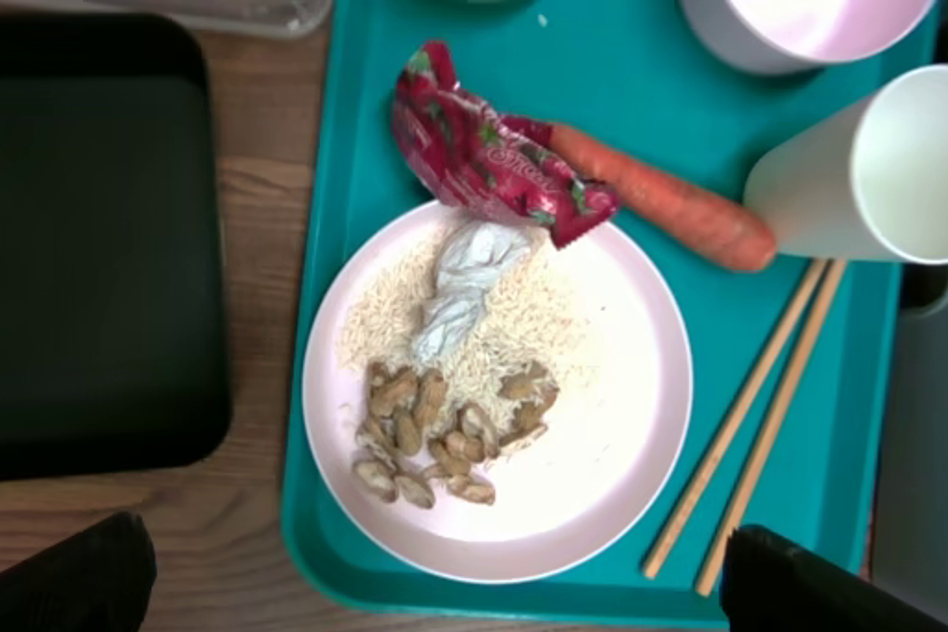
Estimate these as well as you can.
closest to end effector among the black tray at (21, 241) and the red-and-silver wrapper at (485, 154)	the red-and-silver wrapper
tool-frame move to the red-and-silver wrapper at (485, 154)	0.7 inches right / 1.3 inches up / 6.7 inches forward
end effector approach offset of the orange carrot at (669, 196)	8.5 inches
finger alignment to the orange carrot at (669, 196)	4.3 inches right / 0.2 inches up
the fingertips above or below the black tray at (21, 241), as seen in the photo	below
